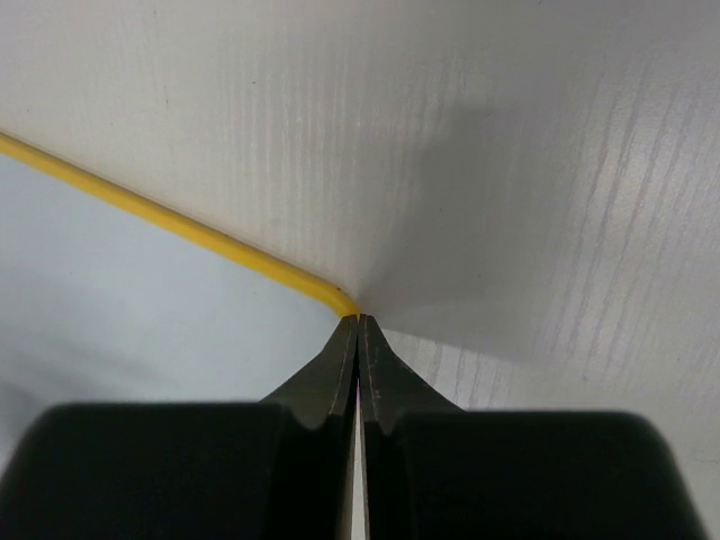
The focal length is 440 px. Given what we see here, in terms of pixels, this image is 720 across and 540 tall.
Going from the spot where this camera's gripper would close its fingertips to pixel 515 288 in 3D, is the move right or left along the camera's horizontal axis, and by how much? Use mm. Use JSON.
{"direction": "right", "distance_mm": 48}

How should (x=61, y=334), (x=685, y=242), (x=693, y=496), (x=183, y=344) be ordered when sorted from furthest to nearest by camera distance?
(x=61, y=334)
(x=183, y=344)
(x=693, y=496)
(x=685, y=242)

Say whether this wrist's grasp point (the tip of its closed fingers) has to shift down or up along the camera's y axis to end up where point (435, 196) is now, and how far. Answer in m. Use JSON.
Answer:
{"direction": "up", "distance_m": 0.041}

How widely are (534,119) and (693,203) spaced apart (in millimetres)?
44

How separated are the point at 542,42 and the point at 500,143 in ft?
0.083

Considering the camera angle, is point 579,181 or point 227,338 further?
point 227,338

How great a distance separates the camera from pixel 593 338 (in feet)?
0.430

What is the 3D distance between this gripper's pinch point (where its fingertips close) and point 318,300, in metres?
0.019

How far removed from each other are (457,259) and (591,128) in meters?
0.050

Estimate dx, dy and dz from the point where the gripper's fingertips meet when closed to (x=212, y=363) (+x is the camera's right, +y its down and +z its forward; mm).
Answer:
(-63, 20, 39)

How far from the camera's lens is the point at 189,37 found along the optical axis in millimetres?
135

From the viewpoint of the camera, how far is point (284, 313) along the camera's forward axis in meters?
0.166

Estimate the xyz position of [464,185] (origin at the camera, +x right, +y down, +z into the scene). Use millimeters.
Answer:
(29, -26, 126)

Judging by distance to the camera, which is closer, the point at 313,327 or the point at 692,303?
the point at 692,303

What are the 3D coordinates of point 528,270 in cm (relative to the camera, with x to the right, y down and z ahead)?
(4.9, -0.2, 13.0)

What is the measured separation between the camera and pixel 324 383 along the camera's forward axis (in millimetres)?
89

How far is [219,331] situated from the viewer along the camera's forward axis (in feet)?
0.591

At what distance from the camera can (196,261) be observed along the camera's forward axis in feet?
0.558

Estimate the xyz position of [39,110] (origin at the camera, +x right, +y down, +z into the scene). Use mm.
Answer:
(-123, -63, 166)

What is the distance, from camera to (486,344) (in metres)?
0.144

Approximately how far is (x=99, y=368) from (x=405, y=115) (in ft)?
0.633

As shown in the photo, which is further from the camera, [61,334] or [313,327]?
[61,334]

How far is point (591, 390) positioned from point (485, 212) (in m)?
0.067

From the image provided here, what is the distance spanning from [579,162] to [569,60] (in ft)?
0.082

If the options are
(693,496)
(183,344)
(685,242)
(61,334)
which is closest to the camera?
(685,242)

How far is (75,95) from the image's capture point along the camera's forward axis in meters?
0.158

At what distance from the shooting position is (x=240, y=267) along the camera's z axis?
0.164m
